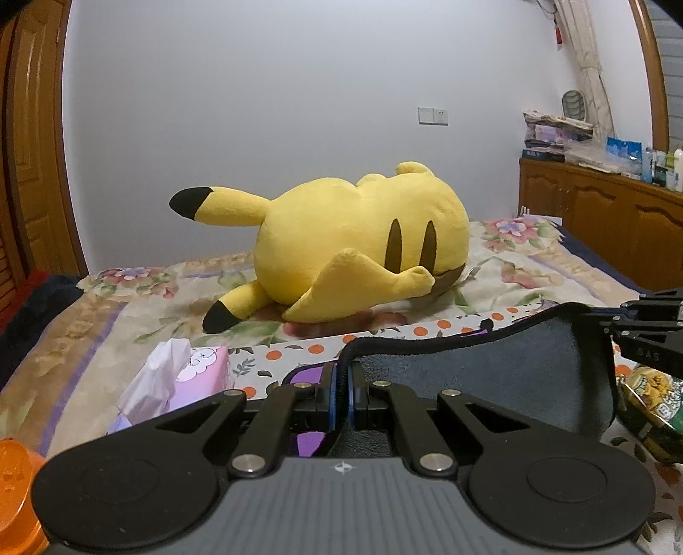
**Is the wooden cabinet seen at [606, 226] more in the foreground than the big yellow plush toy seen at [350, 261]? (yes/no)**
No

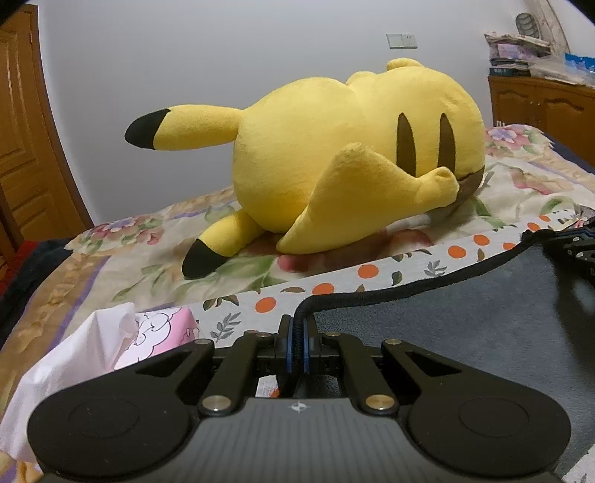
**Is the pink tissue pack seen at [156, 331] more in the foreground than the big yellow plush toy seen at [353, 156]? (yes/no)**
Yes

